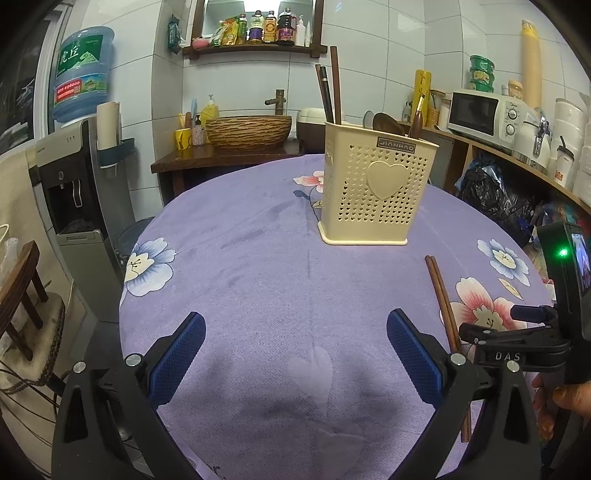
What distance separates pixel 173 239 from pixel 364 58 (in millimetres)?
1393

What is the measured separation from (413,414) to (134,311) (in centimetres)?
26.4

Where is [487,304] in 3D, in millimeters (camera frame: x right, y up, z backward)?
(248, -73, -210)

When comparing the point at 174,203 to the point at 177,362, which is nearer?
the point at 177,362

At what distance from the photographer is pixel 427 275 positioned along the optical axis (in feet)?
0.837

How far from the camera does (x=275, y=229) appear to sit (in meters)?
0.320

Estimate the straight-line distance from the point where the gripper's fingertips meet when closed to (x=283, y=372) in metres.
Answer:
0.064

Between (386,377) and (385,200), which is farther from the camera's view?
(385,200)

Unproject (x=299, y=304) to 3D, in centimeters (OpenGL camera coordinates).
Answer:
(0.2, -5.4, -21.1)

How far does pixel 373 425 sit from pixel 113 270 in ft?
3.145

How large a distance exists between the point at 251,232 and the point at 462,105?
46.46 inches

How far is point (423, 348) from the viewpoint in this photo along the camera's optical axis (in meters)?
0.074

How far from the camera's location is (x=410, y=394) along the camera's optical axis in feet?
0.440

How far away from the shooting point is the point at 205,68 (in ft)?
2.815

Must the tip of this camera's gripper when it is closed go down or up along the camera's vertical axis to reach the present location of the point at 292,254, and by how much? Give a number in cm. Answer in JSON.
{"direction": "up", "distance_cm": 2.7}

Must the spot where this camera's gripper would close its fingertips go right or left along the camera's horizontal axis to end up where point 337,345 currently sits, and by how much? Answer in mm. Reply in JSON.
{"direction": "right", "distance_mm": 34}

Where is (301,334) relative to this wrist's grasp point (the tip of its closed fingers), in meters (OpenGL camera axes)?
(0.004, -0.039, -0.053)

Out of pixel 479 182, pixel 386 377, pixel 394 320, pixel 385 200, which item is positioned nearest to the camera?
pixel 394 320

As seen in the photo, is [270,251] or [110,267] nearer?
[270,251]

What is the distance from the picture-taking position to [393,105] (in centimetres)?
111.8

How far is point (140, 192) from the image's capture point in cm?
80.9

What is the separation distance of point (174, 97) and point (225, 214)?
0.978 m

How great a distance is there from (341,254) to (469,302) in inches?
7.10

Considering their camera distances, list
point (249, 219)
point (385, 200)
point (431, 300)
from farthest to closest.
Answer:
point (249, 219), point (385, 200), point (431, 300)

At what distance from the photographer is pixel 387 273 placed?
0.837ft

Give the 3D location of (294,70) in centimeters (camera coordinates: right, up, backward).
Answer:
(-0.8, 96.1, -95.2)

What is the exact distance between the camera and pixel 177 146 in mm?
934
